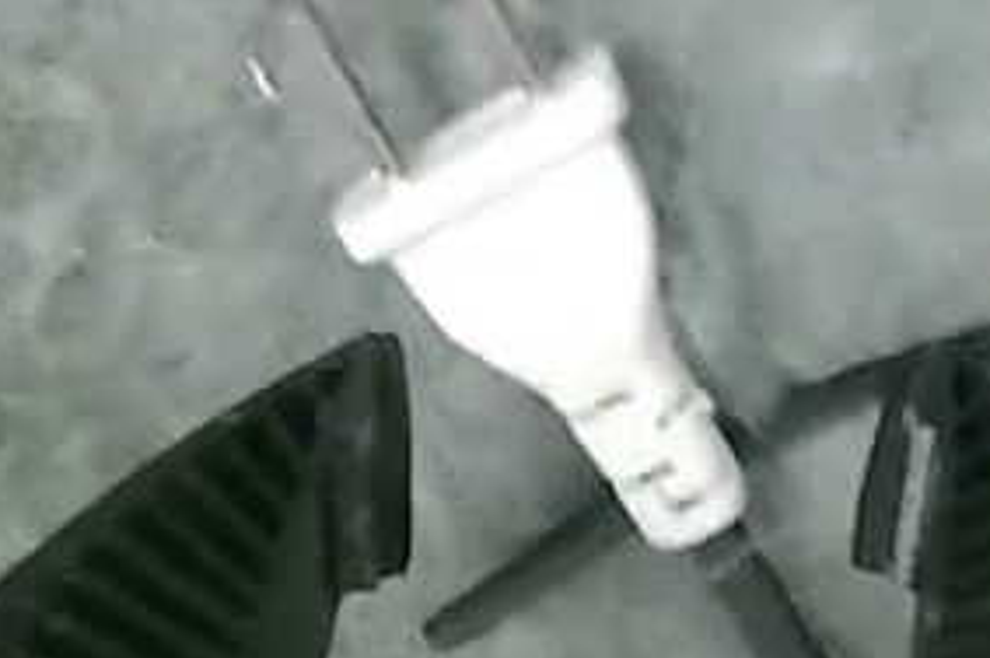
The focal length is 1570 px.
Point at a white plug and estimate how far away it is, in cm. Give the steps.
Position in the image: (519, 222)
Edge pixels: (458, 116), (674, 548)
Span in pixels = √((674 − 458)² + (548 − 116)²) = 483 px
Real span ≈ 4.3 cm
Distance = focal length × real span ÷ span in pixels = 1570 × 4.3 ÷ 483 = 14.0 cm
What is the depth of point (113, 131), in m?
0.147
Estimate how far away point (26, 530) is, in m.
0.171
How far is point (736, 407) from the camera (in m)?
0.142
